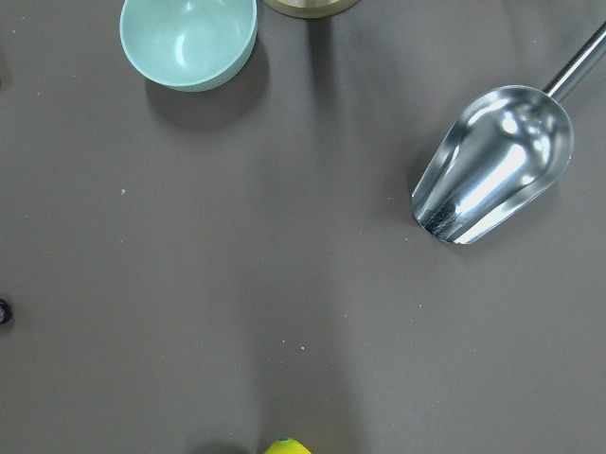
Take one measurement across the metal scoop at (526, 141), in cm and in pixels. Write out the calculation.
Real size: about 9.5 cm
Endpoints: (488, 92), (555, 180)
Apparent size = sqrt((555 - 488)^2 + (180 - 92)^2) = 111 px
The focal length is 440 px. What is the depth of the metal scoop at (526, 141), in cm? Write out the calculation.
Depth = focal length * real size / apparent size = 440 * 9.5 / 111 = 37.7 cm
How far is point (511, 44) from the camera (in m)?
0.421
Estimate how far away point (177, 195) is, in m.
0.453
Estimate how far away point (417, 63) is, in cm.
43.2
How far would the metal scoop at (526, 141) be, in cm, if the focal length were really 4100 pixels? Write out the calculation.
Depth = focal length * real size / apparent size = 4100 * 9.5 / 111 = 350.9 cm
